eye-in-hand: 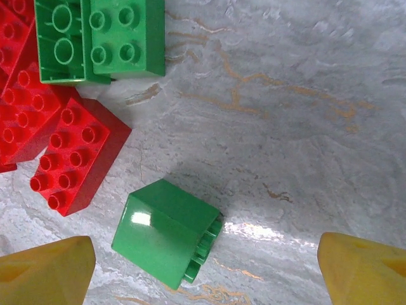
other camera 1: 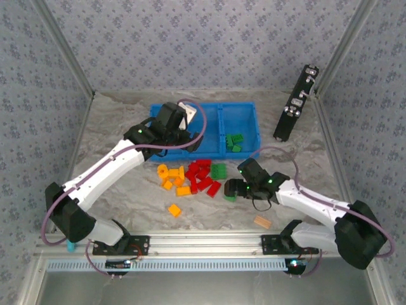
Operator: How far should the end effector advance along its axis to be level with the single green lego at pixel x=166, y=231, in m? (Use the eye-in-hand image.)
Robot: Around 0.014 metres.
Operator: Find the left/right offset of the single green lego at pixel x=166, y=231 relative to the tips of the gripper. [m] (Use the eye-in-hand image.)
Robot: 0.017 metres to the left.
